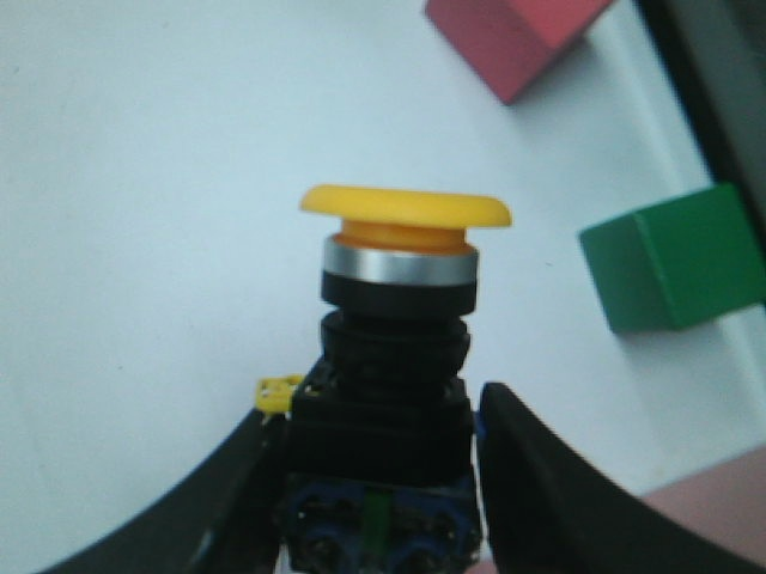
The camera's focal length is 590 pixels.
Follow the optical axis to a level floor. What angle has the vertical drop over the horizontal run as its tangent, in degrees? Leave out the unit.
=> 80
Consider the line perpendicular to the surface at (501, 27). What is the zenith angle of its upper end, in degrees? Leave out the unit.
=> 89
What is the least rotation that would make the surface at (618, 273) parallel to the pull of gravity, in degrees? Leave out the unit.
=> 1
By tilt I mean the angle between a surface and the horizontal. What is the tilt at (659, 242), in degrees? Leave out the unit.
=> 2
